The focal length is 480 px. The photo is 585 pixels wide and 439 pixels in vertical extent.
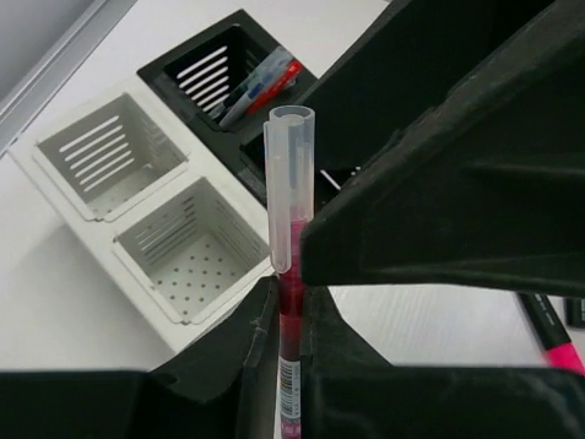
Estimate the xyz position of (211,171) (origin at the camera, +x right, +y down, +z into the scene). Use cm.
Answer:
(-5.7, -3.4, 34.2)

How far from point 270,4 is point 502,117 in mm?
564

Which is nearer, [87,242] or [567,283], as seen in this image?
[567,283]

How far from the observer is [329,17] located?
1.910 feet

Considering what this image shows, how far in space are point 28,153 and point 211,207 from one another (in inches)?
5.08

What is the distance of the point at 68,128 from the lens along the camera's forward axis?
346mm

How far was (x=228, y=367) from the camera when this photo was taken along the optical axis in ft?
0.265

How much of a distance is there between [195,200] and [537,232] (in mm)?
297

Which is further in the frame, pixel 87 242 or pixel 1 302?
pixel 1 302

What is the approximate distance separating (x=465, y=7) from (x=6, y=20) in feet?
1.708

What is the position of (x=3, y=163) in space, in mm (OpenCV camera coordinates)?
(-277, -53, 467)

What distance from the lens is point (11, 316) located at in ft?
1.353

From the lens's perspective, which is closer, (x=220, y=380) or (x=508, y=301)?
(x=220, y=380)

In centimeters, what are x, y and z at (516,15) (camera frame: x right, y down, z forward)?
(6.1, -5.6, 12.9)

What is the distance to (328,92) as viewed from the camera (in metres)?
0.134

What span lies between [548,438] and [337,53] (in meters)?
0.572

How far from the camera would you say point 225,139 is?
0.354 meters

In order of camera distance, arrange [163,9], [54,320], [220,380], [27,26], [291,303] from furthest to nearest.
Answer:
[163,9], [27,26], [54,320], [291,303], [220,380]

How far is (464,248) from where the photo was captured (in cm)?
8.8

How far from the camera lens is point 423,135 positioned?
3.15 inches

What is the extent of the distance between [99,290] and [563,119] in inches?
16.55

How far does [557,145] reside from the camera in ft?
0.257

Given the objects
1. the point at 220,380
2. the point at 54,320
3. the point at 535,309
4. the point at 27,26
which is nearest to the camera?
the point at 220,380
